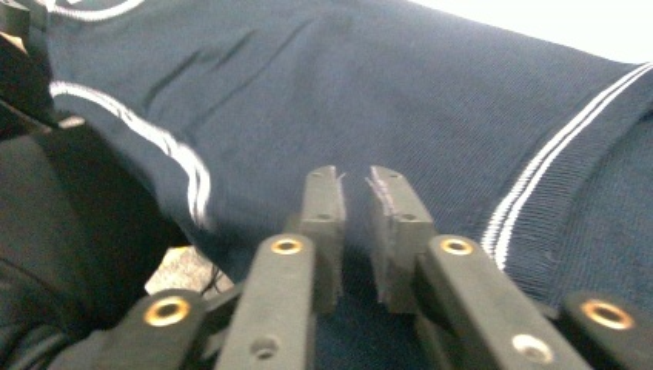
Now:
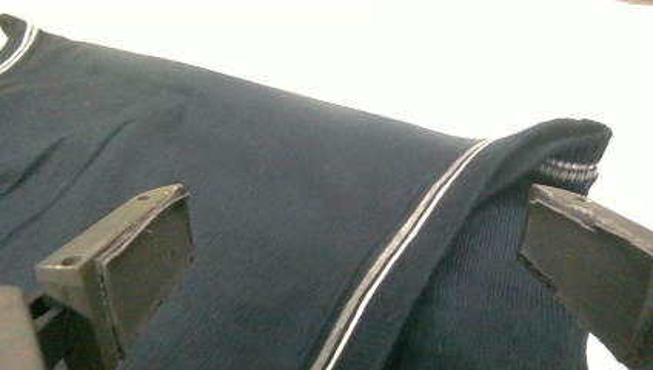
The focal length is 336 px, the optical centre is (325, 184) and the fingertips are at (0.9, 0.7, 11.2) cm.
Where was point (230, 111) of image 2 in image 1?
[394, 22]
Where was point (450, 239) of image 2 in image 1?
[622, 130]
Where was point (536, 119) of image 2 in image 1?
out of view
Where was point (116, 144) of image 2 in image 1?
[303, 36]
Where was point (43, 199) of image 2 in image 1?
[251, 71]
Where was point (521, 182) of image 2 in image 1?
out of view
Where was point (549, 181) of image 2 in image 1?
out of view
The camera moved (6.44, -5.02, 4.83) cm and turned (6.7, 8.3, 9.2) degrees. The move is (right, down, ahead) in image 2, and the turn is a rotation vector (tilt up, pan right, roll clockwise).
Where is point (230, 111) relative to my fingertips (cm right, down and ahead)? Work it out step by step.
Same point in image 1: (394, 22)
Lens distortion: small
With the camera's turn undone = (394, 22) rotated by (-6.7, -8.3, -9.2) degrees = (321, 65)
Parallax in x = 321 - 230 = 91 px
Pixels from centre = 321 - 325 = -4 px
Depth = (focal length * move right - pixels from centre * move ahead) / parallax = (336 * 6.44 - (-4) * 4.83) / 91 = (2163.84 - (-19.32)) / 91 = 2183.16 / 91 = 24.0 cm
Right of the camera = (x - centre x) * depth / focal length = (230 - 325) * 24.0 / 336 = -6.8 cm
Down from the camera = (y - centre y) * depth / focal length = (111 - 184) * 24.0 / 336 = -5.2 cm
From the fingertips = (right, down, depth) - fingertips = (-6.8, -5.2, 24.0) - (0.9, 0.7, 11.2) = (-7.7, -5.9, 12.8) cm
Would the fingertips close on that exact spot? no
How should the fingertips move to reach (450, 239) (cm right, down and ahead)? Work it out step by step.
Same point in image 1: (622, 130)
Lens distortion: small
With the camera's turn undone = (622, 130) rotated by (-6.7, -8.3, -9.2) degrees = (533, 136)
Parallax in y = 136 - 239 = -103 px
Pixels from centre = 136 - 184 = -48 px
Depth = (focal length * move down - pixels from centre * move ahead) / parallax = (336 * (-5.02) - (-48) * 4.83) / (-103) = (-1686.72 - (-231.84)) / (-103) = -1454.88 / (-103) = 14.1 cm
Right of the camera = (x - centre x) * depth / focal length = (450 - 325) * 14.1 / 336 = 5.2 cm
Down from the camera = (y - centre y) * depth / focal length = (239 - 184) * 14.1 / 336 = 2.3 cm
From the fingertips = (right, down, depth) - fingertips = (5.2, 2.3, 14.1) - (0.9, 0.7, 11.2) = (4.3, 1.6, 2.9) cm
Would the fingertips close on that exact spot? no
